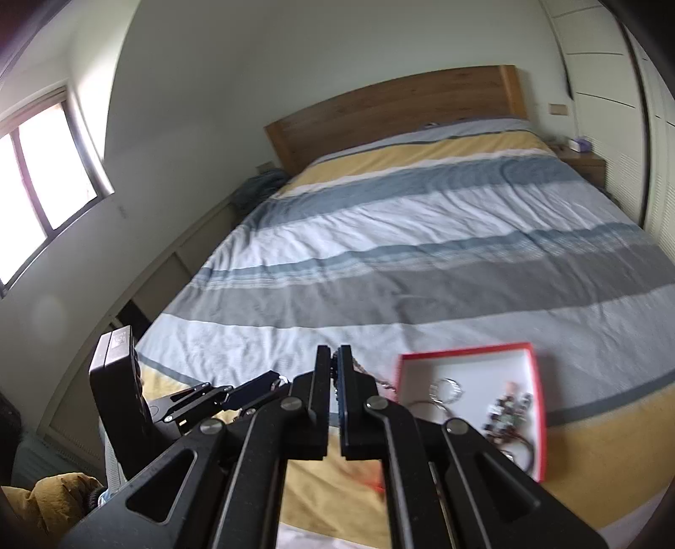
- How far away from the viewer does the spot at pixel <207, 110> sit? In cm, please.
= 160.7
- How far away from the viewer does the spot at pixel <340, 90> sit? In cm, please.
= 141.0
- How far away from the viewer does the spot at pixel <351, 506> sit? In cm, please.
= 24.1
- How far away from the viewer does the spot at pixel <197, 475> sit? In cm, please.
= 4.4
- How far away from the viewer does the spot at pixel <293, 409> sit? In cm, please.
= 7.5
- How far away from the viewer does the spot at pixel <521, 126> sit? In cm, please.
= 96.3
